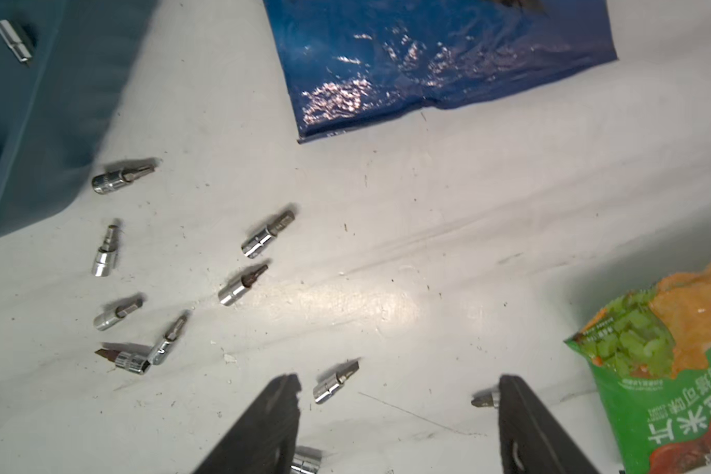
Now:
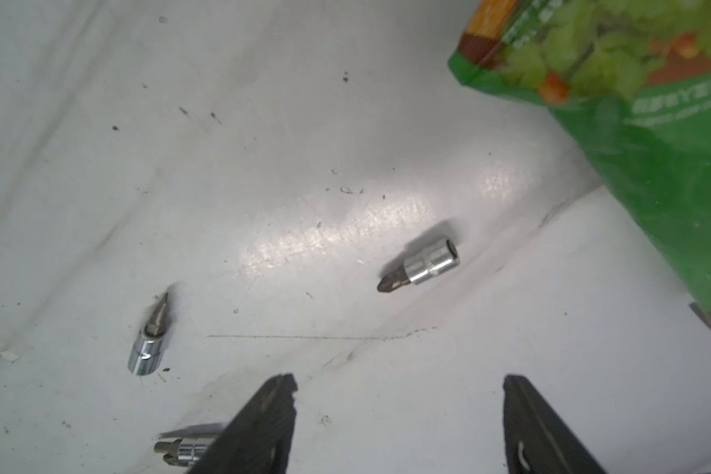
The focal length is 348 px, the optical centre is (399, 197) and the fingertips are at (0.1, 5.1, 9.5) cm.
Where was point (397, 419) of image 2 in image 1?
out of view
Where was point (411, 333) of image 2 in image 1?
[471, 434]
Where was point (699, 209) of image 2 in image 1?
[635, 424]
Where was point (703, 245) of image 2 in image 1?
[632, 441]
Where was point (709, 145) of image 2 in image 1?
[644, 402]
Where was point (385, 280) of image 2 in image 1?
[477, 399]
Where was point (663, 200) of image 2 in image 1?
[622, 415]
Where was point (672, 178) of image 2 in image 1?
[628, 408]
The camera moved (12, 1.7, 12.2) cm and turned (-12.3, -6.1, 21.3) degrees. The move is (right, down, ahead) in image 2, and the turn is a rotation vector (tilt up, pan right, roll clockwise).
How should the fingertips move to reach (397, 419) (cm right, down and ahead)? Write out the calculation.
In image 1: out of view, so can't triangulate
Estimated depth: about 17.2 cm
Right of the camera: about -0.1 cm
Down from the camera: about 10.2 cm
Offset = (right, down, depth) - fingertips = (-0.1, 10.2, 17.2) - (0.1, 5.1, 9.5) = (-0.2, 5.1, 7.7) cm
Between the fingers? no
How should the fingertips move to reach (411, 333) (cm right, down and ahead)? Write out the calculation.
In image 1: (471, 434)
Lens distortion: small
With the camera's turn undone = (471, 434) rotated by (12.3, 6.1, -21.3) degrees = (564, 301)
Parallax in x = 564 - 411 = 153 px
Pixels from centre = 564 - 399 = 165 px
Depth = (focal length * move right - pixels from centre * move ahead) / parallax = (348 * 12 - 165 * 12.2) / 153 = (4176 - 2013) / 153 = 2163 / 153 = 14.1 cm
Right of the camera: about 0.5 cm
Down from the camera: about 5.2 cm
Offset = (right, down, depth) - fingertips = (0.5, 5.2, 14.1) - (0.1, 5.1, 9.5) = (0.4, 0.1, 4.6) cm
Between the fingers? no
